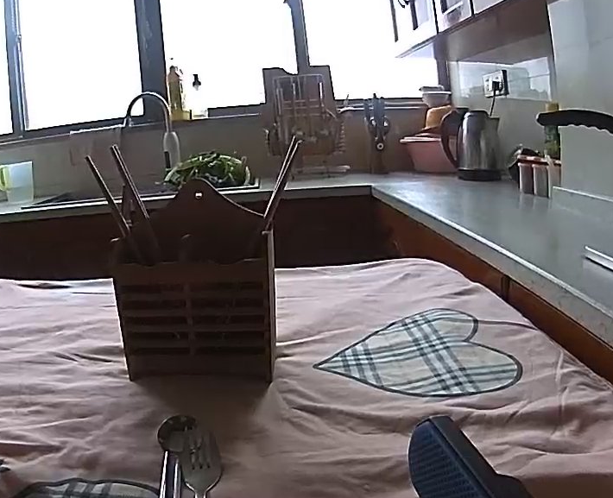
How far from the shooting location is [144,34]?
7.168 ft

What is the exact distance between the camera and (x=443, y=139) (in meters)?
1.73

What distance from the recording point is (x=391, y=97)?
7.560 feet

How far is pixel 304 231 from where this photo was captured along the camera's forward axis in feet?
5.38

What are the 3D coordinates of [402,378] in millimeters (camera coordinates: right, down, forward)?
(91, 117, 476)

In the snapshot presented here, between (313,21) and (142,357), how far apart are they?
210.8cm

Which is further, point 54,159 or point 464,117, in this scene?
point 54,159

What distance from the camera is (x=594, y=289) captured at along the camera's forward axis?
1.748ft

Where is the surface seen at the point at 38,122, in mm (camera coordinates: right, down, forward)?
(-1236, -611, 2229)

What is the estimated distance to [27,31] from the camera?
7.027 feet

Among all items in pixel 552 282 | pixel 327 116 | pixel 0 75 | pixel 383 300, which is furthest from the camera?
pixel 0 75

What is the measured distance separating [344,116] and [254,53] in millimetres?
582

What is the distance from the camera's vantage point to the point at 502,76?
177.9cm

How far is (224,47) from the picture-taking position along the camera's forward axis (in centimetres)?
224.3

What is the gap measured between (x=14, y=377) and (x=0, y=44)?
2308 millimetres

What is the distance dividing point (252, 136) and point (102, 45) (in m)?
0.86

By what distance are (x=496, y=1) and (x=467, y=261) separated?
69.6 centimetres

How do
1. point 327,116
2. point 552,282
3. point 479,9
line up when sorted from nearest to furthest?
point 552,282 < point 479,9 < point 327,116

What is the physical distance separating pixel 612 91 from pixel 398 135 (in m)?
1.24

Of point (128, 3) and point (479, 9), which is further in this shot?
point (128, 3)

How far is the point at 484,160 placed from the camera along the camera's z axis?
1.65m

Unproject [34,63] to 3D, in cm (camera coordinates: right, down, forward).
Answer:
(-124.9, -90.4, 217.7)

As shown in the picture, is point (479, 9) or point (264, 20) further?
point (264, 20)
